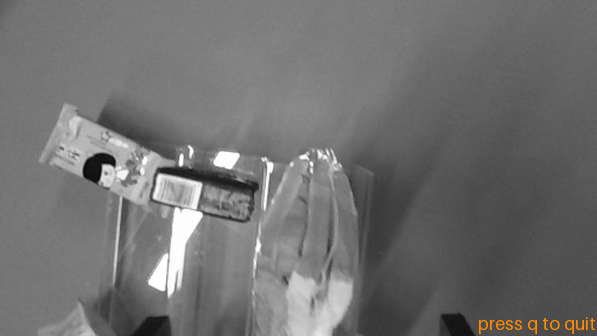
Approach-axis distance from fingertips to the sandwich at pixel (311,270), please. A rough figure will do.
0.06 m

